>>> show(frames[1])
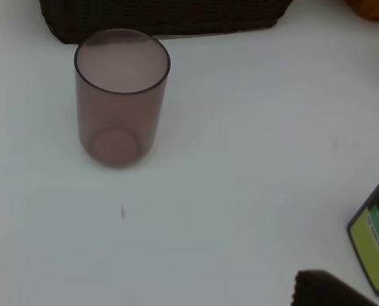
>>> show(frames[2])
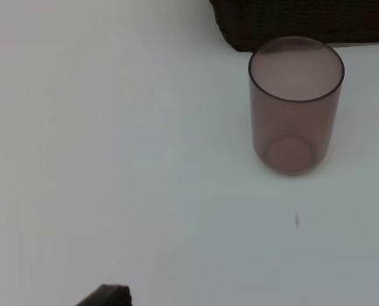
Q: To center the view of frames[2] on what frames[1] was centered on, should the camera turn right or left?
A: right
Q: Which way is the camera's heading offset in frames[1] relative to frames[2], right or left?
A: right
